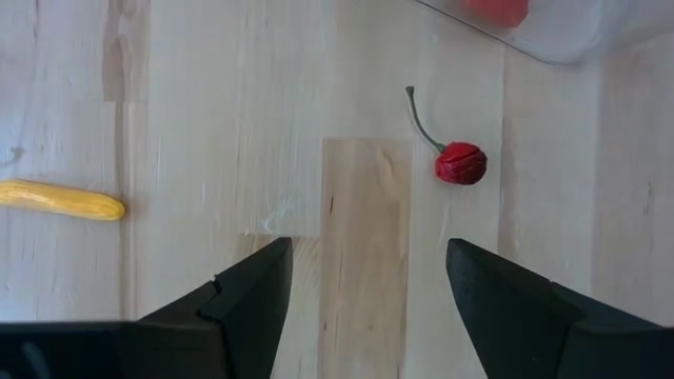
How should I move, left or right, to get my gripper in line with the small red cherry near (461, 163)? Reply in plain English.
Measured against the claw, the small red cherry near (461, 163) lies right.
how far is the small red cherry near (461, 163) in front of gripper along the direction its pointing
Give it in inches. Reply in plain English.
The forward distance from the fingertips along the gripper's axis to the small red cherry near (461, 163) is 2.0 inches.
